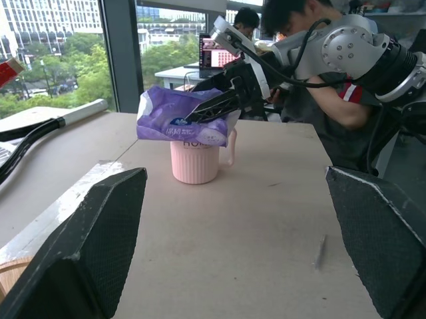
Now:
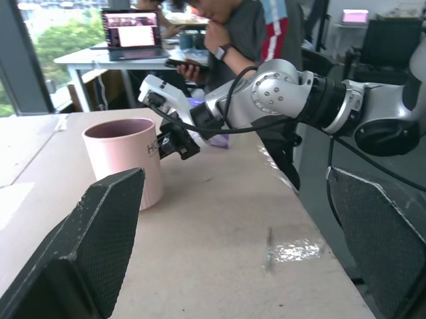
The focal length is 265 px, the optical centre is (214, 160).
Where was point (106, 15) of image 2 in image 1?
[203, 39]
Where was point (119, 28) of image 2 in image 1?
[212, 50]
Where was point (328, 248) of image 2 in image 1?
hidden
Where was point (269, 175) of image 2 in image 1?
hidden
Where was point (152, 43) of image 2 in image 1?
hidden
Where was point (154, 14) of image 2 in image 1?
hidden
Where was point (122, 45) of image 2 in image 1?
[211, 65]
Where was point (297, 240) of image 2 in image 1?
hidden
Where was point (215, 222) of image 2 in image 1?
[274, 219]
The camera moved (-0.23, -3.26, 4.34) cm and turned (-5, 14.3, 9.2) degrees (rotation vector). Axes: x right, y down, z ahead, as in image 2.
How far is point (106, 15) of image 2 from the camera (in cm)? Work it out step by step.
Match in image 1: (203, 39)
Lens distortion: small
With the camera's turn undone = (203, 39) rotated by (5, -14.3, -9.2) degrees = (109, 12)
Parallax in x = 109 - 106 = 3 px, too small to triangulate
Estimated depth ≈ 104.9 cm
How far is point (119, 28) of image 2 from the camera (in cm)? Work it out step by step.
Match in image 1: (212, 50)
Lens distortion: small
With the camera's turn undone = (212, 50) rotated by (5, -14.3, -9.2) degrees = (122, 24)
Parallax in y = 24 - 28 = -4 px, too small to triangulate
Estimated depth ≈ 109.3 cm
